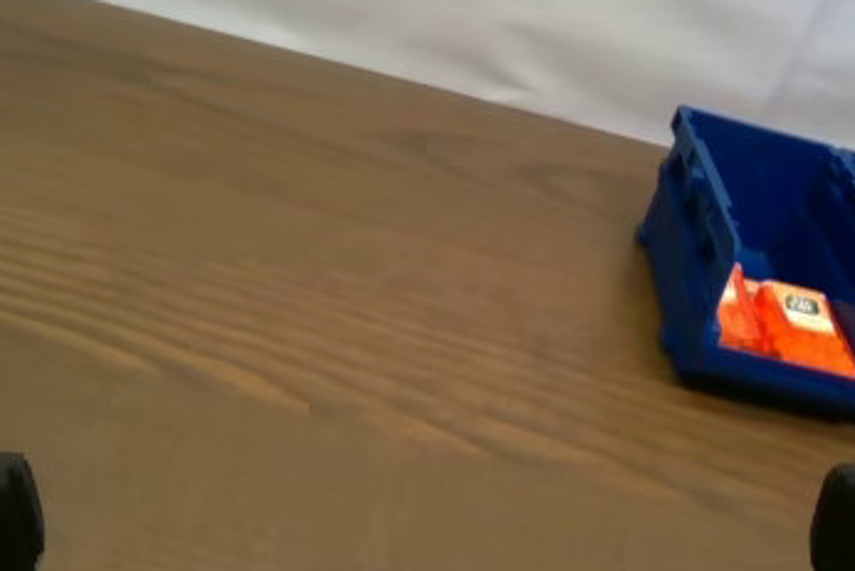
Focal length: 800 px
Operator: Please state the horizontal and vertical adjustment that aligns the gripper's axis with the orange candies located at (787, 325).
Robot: right: 165 mm and down: 145 mm
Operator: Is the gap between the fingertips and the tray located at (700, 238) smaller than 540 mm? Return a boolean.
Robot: true
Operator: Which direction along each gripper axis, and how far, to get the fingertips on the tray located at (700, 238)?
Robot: right: 123 mm, down: 110 mm and forward: 280 mm
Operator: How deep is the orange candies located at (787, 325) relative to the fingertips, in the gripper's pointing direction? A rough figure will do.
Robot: ~261 mm
